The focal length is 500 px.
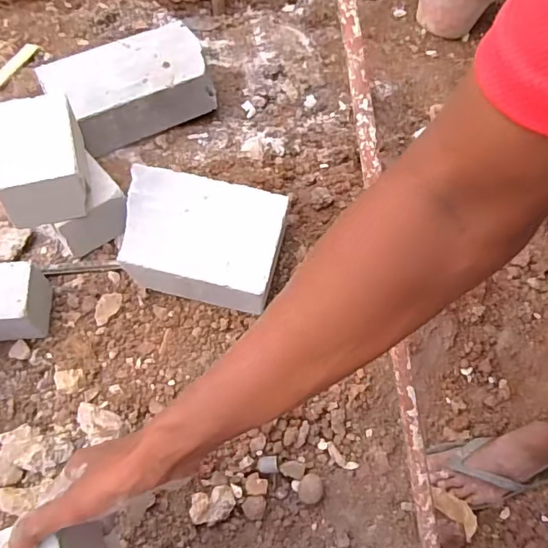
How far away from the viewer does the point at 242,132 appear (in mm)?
1108

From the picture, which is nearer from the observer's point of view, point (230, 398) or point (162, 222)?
point (230, 398)

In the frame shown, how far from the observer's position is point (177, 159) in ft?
3.434

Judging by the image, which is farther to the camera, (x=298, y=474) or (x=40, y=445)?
(x=298, y=474)

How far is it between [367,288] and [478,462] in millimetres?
708

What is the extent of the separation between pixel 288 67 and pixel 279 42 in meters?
0.077

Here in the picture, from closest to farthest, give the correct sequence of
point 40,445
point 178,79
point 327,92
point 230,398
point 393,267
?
point 393,267
point 230,398
point 40,445
point 178,79
point 327,92

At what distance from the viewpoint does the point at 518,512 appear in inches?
33.07

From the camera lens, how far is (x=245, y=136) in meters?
1.098

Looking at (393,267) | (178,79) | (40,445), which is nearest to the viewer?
(393,267)

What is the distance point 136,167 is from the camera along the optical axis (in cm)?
88.3

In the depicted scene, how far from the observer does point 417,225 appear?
270 mm

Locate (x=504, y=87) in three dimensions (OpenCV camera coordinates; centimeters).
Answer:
(9.5, -7.7, 20.9)

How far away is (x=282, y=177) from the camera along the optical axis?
3.415 ft

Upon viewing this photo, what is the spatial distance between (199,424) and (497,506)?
73.3 cm

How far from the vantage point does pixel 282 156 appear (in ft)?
3.518

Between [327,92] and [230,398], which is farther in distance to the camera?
[327,92]

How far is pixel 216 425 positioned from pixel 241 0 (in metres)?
1.641

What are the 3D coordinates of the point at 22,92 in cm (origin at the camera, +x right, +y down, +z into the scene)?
(-56.9, -41.0, 113.8)

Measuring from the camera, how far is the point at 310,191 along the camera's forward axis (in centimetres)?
101.6

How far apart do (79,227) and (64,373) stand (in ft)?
0.809

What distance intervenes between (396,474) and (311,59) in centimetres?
98.0

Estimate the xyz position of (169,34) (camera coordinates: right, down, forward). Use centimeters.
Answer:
(-22.3, -51.0, 108.0)
